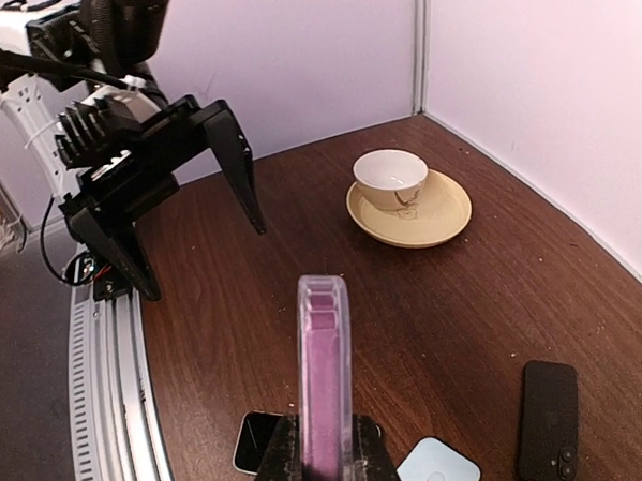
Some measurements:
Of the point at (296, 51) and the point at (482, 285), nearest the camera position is the point at (482, 285).
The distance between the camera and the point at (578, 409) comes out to 30.9 centimeters.
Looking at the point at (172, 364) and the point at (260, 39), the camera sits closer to the point at (172, 364).
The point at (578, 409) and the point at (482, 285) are 21.3 centimeters apart.
